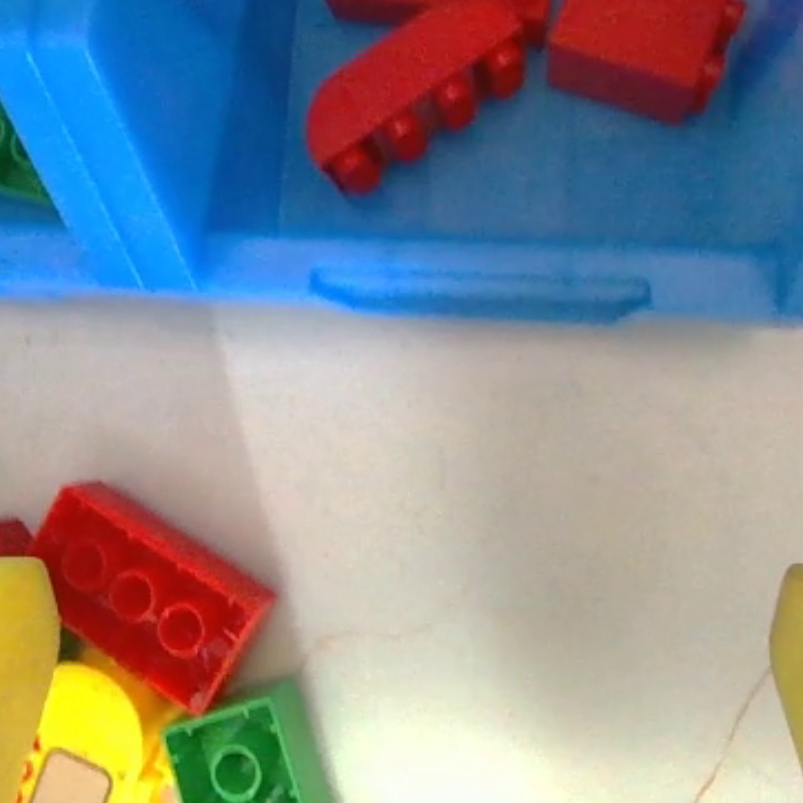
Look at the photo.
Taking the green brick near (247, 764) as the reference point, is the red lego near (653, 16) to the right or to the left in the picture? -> right
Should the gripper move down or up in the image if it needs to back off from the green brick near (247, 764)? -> up
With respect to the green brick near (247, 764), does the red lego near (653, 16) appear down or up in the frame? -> up
